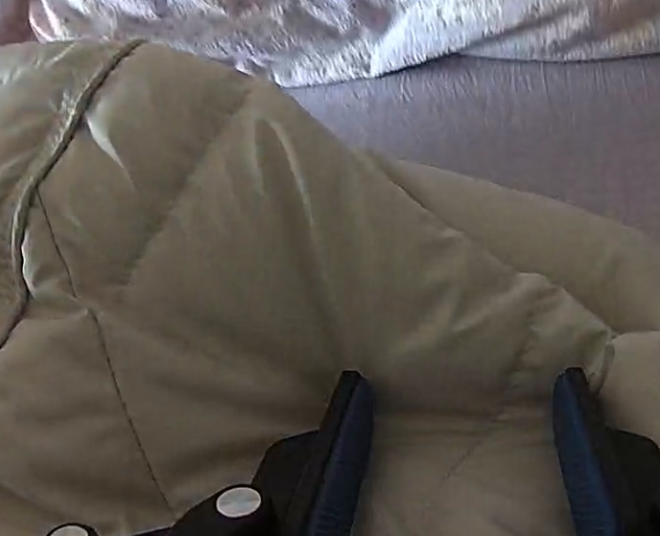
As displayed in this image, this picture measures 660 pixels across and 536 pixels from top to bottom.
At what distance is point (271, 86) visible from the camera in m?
0.13

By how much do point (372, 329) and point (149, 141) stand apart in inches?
2.48

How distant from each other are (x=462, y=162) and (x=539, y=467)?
181 millimetres

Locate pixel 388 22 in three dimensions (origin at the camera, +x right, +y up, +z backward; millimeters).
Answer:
(27, 130, -293)

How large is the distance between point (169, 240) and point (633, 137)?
212 mm

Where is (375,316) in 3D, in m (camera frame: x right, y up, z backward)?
(0.009, -0.010, -0.116)

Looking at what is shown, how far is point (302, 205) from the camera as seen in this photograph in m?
0.12

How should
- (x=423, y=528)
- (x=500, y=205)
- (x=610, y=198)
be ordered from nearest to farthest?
1. (x=423, y=528)
2. (x=500, y=205)
3. (x=610, y=198)

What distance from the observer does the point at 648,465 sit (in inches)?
3.12

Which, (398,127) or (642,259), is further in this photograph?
(398,127)

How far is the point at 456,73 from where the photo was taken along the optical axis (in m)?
0.29

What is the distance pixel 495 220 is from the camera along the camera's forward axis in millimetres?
123

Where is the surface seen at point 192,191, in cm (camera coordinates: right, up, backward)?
(-2.9, 1.6, -12.1)

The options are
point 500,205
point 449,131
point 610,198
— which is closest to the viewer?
point 500,205

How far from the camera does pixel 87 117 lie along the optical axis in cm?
12.8

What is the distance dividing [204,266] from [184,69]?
0.05 m

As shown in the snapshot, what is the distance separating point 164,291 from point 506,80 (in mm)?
226

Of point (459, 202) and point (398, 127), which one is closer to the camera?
point (459, 202)

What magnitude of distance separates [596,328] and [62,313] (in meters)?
0.11

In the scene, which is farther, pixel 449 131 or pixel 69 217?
pixel 449 131

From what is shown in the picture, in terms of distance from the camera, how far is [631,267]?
0.12m

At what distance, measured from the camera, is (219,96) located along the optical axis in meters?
0.13

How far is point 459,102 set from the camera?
281 mm
